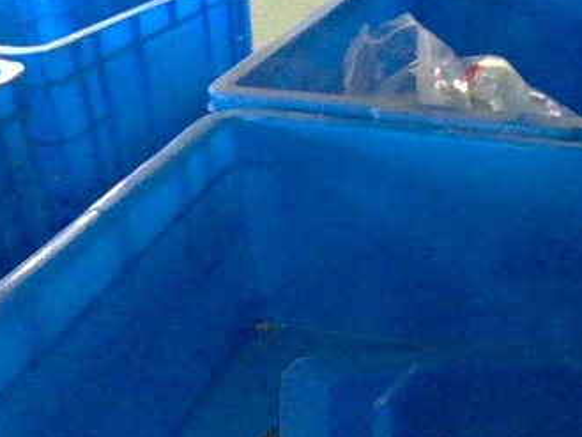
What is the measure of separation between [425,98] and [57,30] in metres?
0.599

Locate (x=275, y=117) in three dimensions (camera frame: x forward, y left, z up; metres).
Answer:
(0.441, 0.008, 0.060)

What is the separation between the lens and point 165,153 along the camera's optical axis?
1.308 ft

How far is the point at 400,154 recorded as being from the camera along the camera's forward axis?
1.378 feet

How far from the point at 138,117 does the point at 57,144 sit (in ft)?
0.376

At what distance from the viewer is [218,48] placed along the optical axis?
842 millimetres

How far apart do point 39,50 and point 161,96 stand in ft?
0.557

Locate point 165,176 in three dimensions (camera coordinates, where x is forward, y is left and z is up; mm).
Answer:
(383, 63, 21)

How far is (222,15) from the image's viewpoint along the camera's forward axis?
840 mm

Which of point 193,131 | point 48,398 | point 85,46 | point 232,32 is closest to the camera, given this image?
point 48,398

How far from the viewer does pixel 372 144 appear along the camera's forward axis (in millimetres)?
423

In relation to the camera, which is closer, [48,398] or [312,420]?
[312,420]

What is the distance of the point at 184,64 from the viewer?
774mm

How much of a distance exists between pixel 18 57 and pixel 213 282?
25.4 centimetres

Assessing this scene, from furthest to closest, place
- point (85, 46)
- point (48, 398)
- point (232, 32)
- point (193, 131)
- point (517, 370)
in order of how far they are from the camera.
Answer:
1. point (232, 32)
2. point (85, 46)
3. point (193, 131)
4. point (48, 398)
5. point (517, 370)

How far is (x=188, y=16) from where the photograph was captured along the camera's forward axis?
2.536 ft

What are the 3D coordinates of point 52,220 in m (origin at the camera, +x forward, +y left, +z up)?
(0.593, 0.184, -0.003)

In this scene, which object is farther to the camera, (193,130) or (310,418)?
(193,130)

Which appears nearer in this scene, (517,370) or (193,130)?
(517,370)

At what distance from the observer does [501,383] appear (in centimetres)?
7.3

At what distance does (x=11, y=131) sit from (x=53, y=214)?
0.284 feet

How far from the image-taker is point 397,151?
420 mm
